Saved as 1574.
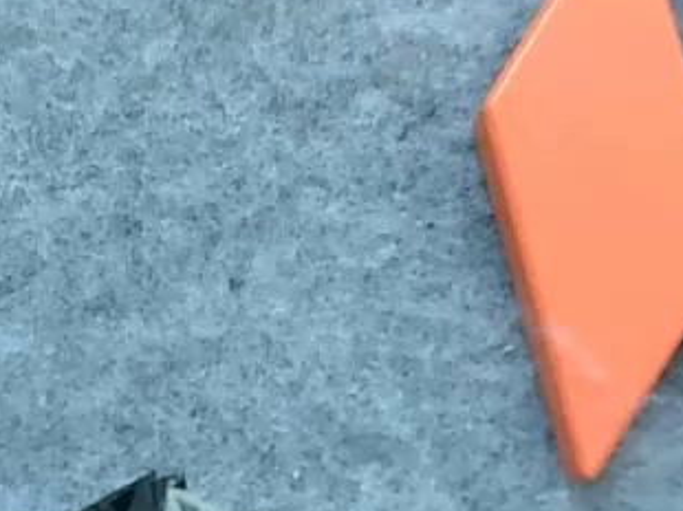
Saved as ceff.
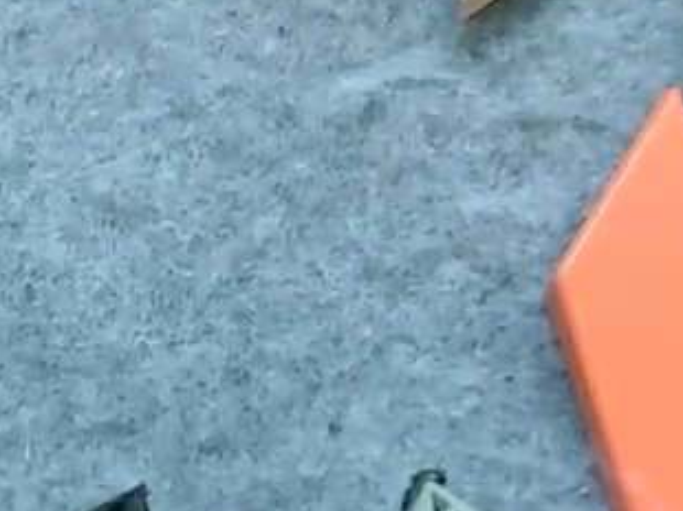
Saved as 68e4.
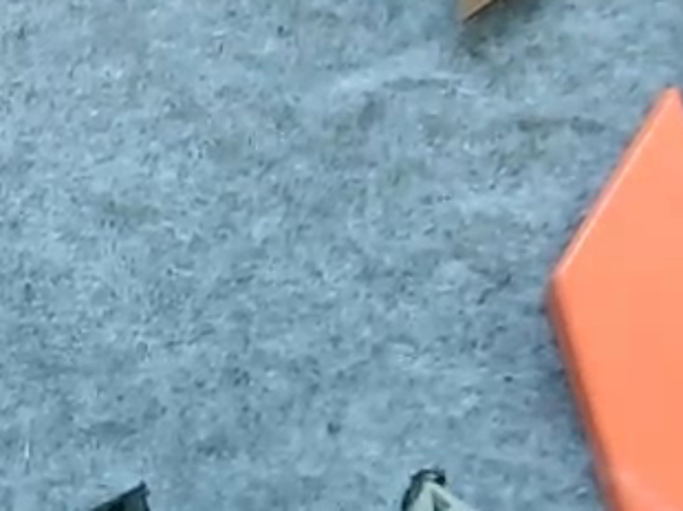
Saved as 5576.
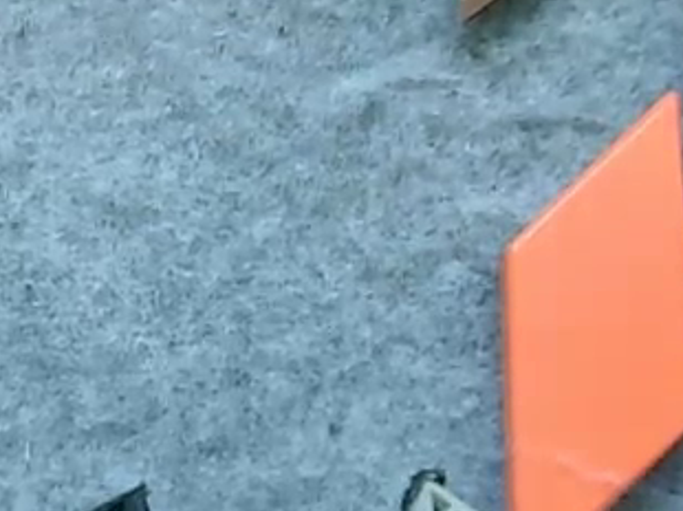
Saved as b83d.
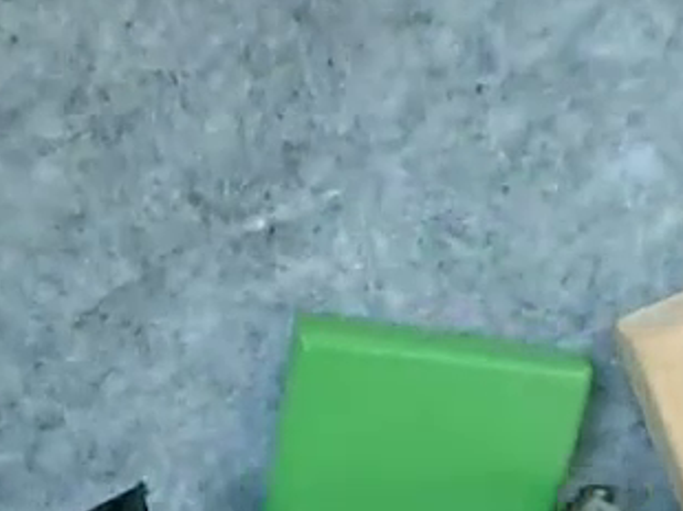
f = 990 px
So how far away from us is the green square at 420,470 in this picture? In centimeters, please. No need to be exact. Roughly 12 cm.
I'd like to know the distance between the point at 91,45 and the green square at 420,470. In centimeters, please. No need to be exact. They're about 7 cm apart.
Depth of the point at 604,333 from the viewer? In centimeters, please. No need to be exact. 13 cm.
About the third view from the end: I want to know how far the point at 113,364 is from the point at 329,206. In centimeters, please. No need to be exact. The distance is about 4 cm.
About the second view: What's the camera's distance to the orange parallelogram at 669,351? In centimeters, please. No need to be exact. Somewhere near 14 cm.
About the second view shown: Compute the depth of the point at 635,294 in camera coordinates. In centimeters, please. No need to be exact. Roughly 14 cm from the viewpoint.
